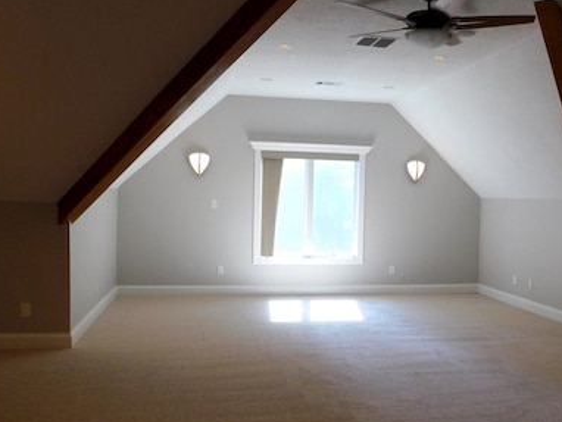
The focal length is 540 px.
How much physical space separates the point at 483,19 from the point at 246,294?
505 cm

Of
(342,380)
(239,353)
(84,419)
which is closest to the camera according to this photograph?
(84,419)

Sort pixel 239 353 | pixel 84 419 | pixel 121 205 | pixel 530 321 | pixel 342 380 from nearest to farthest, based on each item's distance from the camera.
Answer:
pixel 84 419 → pixel 342 380 → pixel 239 353 → pixel 530 321 → pixel 121 205

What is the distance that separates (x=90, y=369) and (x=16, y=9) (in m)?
2.55

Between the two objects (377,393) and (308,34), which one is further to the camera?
(308,34)

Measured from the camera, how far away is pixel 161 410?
343cm

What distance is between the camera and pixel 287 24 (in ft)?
14.3

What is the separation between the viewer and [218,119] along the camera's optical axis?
24.6 ft

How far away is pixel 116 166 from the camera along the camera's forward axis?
178 inches

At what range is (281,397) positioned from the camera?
11.8ft

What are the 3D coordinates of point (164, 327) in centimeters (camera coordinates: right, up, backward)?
(-118, -120, -568)

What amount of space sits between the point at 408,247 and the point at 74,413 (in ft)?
17.7

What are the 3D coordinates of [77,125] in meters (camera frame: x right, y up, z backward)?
(-1.52, 0.64, -4.30)

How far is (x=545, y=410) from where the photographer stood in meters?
3.29

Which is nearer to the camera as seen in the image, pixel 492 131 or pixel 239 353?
pixel 239 353

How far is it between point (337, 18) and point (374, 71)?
1706 millimetres

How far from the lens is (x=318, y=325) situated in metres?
5.69

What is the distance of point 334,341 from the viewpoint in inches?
198

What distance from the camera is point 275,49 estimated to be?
16.7ft

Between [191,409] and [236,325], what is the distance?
2.26 m

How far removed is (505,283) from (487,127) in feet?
7.82

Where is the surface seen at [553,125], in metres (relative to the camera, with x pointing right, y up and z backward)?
(2.56, 0.80, -4.91)

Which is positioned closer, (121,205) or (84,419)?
(84,419)
